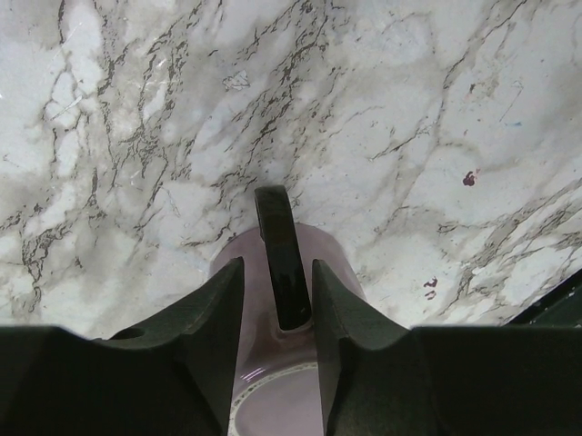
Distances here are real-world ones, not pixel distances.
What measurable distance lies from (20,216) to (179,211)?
7.7 centimetres

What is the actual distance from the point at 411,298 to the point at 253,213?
134 mm

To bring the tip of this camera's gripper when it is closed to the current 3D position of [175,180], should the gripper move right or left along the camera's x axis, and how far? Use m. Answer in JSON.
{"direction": "left", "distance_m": 0.053}

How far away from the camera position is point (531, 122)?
0.194 m

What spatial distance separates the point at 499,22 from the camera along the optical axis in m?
0.164

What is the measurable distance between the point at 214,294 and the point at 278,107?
101 millimetres

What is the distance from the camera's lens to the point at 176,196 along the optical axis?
0.184 metres

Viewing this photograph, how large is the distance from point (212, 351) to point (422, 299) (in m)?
0.205

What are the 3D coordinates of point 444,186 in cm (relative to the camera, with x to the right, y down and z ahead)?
(8.8, -2.1, 20.7)

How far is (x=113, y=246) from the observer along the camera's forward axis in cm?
19.3

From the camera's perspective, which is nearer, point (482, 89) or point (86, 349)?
point (86, 349)

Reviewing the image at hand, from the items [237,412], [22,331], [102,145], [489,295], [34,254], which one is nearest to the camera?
[22,331]

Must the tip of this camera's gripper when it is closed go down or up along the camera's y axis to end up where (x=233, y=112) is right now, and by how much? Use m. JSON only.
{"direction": "up", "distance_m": 0.070}

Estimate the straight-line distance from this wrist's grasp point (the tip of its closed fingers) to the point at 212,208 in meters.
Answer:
0.061

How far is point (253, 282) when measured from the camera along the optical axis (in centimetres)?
16.8

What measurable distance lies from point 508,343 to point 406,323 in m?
0.251

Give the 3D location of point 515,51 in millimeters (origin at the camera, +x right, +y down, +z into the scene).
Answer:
(108, -83, 172)

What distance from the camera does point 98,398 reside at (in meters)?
0.043

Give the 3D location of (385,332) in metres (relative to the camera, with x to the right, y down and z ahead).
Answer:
(0.019, 0.023, 0.075)

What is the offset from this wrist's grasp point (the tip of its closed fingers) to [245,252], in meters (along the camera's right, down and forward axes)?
(-0.019, -0.003, 0.040)

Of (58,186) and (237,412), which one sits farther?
(58,186)

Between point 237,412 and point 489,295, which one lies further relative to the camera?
point 489,295

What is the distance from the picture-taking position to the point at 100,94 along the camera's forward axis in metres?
0.153

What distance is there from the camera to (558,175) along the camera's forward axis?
0.216 metres

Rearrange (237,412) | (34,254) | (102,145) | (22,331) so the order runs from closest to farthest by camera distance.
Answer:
(22,331) → (237,412) → (102,145) → (34,254)

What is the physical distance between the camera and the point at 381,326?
0.079m

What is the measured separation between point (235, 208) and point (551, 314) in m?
0.276
